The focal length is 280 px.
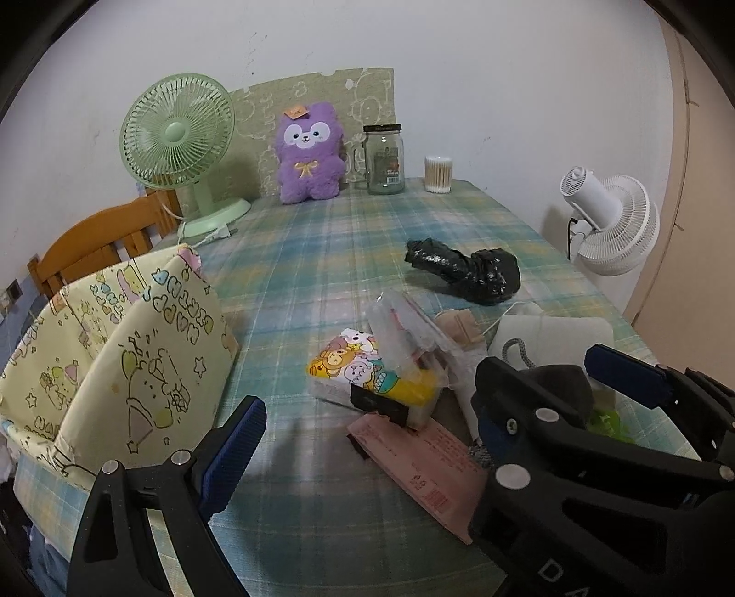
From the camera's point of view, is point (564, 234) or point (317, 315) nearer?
point (317, 315)

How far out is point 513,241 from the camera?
0.327m

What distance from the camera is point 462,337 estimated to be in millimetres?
169

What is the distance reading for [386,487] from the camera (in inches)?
5.07

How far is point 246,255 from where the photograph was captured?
0.346m

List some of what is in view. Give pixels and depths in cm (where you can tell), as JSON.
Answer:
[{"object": "fabric basket", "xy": [119, 363]}, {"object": "pink packet", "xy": [422, 473], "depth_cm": 12.4}, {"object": "cartoon tissue pack", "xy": [363, 368], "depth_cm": 15.1}]

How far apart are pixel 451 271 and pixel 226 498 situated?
0.210 m

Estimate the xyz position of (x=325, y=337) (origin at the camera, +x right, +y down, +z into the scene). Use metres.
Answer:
(-0.035, 0.012, 0.218)

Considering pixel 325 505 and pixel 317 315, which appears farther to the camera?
pixel 317 315

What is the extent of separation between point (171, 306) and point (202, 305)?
1.28 inches

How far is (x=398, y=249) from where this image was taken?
32.1cm

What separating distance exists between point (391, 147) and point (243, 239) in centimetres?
30.8

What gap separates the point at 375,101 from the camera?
1.537ft

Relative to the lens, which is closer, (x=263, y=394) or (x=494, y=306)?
(x=263, y=394)

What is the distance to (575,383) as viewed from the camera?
94 millimetres

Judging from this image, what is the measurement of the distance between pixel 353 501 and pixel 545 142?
0.820 meters

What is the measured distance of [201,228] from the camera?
454mm

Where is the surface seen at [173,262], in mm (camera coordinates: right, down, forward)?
(-114, -34, 132)
